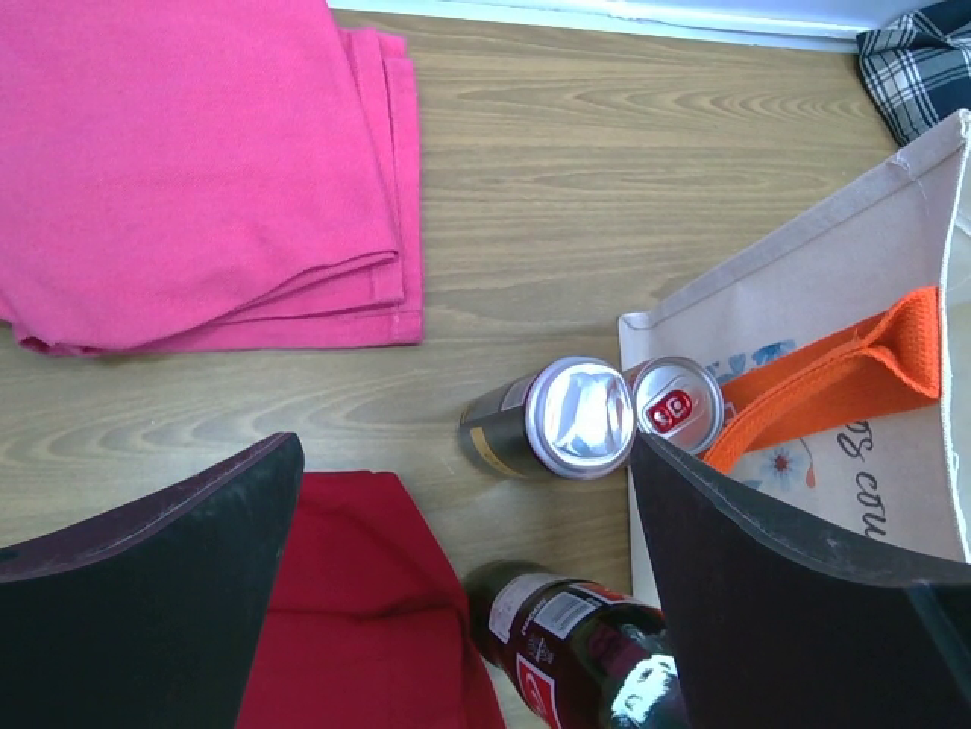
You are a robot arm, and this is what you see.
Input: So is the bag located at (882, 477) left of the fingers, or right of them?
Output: right
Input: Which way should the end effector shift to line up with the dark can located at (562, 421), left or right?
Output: right
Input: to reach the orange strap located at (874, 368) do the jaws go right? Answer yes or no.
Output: yes
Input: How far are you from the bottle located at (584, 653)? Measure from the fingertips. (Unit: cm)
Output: 11.3
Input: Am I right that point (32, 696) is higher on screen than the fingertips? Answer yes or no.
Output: no
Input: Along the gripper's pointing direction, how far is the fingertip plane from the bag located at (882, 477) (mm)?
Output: 40
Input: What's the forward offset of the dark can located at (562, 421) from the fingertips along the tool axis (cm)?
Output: 7.0
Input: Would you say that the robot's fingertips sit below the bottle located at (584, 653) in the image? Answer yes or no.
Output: no
